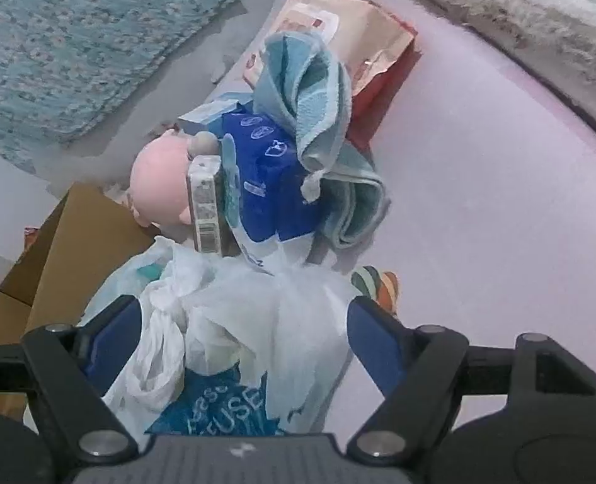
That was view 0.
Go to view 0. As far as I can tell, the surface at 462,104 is 26.7 cm from the camera.
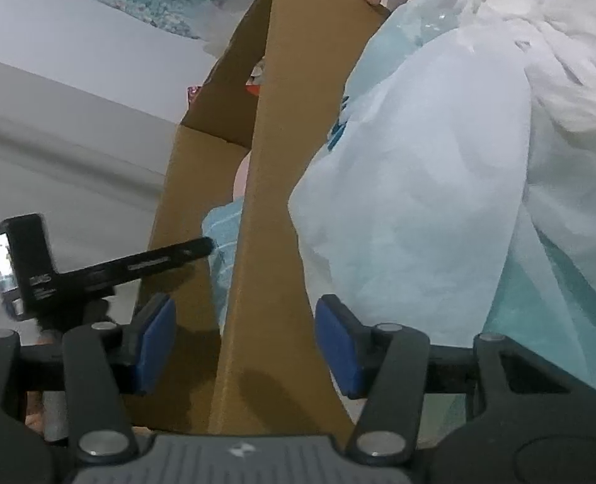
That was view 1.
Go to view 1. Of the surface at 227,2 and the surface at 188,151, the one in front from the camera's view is the surface at 188,151.
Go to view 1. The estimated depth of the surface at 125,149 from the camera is 165.9 cm.
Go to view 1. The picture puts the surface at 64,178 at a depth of 163.7 cm.
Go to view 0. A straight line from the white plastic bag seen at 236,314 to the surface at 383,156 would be 14.7 cm long.
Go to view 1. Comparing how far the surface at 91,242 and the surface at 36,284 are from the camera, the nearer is the surface at 36,284.
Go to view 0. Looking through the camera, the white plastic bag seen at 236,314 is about 24.1 cm away.
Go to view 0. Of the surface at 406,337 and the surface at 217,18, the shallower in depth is the surface at 406,337.
